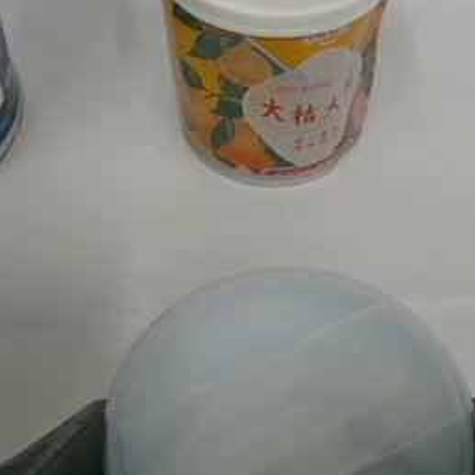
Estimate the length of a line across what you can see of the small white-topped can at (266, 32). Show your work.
True size ≈ 5.8 cm
Edge pixels: (169, 32), (377, 32)
Size in the image = 377 − 169 = 208 px
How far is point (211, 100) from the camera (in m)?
0.216
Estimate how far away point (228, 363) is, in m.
0.127
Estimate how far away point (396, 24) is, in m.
0.275
